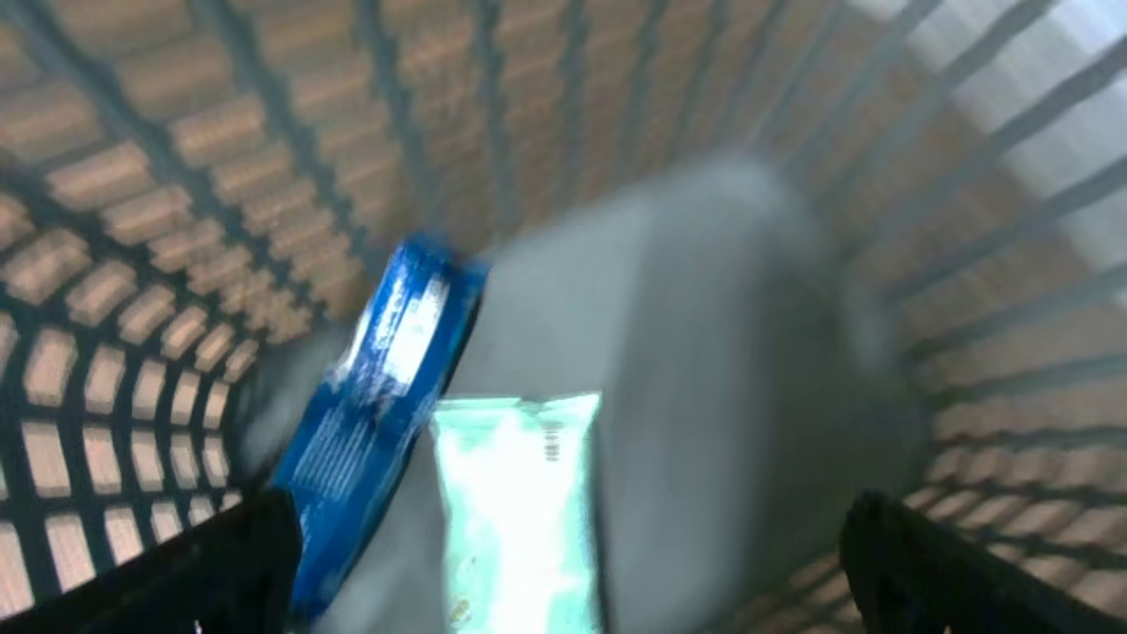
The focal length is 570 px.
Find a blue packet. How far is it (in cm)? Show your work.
Location: (370, 407)
Edge pixels: (310, 401), (408, 450)
Span in the image = √((408 - 310)² + (450 - 401)²) = 110 px
Physical span ≈ 5.5 cm
Depth = focal length · physical span / span in the image = 570 · 5.5 / 110 = 28.5 cm
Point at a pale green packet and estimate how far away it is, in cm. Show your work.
Location: (511, 441)
Edge pixels: (448, 514), (590, 514)
Span in the image = 590 - 448 = 142 px
Physical span ≈ 7.0 cm
Depth = focal length · physical span / span in the image = 570 · 7.0 / 142 = 28.1 cm
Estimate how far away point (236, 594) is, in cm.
8.2
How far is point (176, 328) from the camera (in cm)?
24.1
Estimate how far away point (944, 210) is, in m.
0.274
